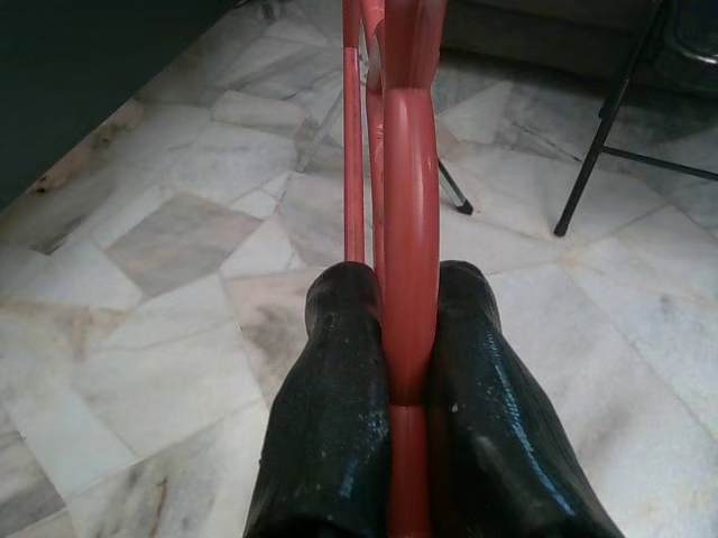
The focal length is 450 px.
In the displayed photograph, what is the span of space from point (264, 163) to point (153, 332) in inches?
17.82

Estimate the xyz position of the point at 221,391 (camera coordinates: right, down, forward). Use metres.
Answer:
(-0.232, 0.199, 0.743)

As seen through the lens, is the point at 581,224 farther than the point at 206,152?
No

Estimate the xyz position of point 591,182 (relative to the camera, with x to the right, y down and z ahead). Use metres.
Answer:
(0.486, -0.191, 0.935)

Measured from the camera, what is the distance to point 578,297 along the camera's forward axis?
0.795m

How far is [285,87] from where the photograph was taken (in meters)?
1.184

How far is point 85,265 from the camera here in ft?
2.972

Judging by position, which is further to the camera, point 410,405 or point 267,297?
point 267,297

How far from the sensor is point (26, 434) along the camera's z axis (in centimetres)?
73.1

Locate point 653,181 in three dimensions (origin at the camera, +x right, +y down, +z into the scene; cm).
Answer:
(61.2, -19.3, 92.7)

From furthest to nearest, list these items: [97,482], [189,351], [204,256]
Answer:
[204,256]
[189,351]
[97,482]

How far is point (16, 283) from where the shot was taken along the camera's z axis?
2.936 ft

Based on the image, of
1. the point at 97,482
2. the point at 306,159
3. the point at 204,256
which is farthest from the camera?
the point at 306,159

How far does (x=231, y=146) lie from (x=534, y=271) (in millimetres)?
746

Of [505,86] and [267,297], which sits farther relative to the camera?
[505,86]

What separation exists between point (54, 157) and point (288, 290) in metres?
0.471

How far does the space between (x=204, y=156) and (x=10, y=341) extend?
548 mm

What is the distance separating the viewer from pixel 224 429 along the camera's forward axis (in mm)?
706

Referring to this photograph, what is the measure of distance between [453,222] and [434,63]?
0.851 meters

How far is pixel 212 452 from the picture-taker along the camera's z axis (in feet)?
2.261

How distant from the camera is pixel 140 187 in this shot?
3.342 feet

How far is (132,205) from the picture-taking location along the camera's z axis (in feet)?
3.241

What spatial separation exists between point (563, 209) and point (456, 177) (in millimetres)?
229
